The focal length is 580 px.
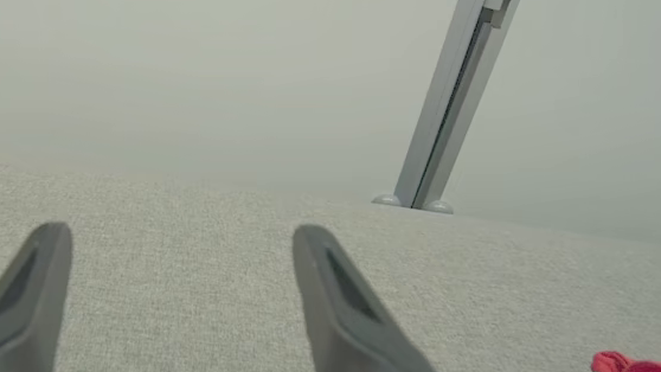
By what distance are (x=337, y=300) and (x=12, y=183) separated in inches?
14.53

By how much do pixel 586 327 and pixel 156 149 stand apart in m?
0.52

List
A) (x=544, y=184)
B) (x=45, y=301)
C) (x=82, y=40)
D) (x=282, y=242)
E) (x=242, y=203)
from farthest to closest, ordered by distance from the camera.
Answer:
(x=544, y=184), (x=82, y=40), (x=242, y=203), (x=282, y=242), (x=45, y=301)

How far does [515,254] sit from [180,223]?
0.782ft

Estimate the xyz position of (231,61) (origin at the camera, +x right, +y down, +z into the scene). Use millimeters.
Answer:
(-118, -149, 687)

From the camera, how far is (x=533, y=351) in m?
0.34

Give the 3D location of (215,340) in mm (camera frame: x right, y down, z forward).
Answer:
(-56, 76, 277)

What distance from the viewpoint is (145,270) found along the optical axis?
1.034 ft

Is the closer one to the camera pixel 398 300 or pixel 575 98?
pixel 398 300

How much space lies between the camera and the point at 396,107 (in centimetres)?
74.7

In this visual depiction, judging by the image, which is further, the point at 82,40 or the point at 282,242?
the point at 82,40

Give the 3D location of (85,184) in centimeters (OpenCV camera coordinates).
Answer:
(-17.8, -0.2, 40.0)

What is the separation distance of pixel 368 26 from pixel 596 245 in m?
0.34

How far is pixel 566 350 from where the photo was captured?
0.35 metres

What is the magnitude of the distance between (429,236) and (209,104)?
0.37 m

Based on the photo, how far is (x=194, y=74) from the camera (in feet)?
2.26

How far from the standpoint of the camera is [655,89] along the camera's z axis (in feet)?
2.58

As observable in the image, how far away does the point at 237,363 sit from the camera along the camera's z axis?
268 mm

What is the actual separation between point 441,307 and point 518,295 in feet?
0.20

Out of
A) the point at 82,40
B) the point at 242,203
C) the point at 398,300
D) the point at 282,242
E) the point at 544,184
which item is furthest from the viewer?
the point at 544,184

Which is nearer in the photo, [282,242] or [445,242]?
[282,242]

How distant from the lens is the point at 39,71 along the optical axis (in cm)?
65.6

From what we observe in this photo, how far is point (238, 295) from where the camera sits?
0.31 metres
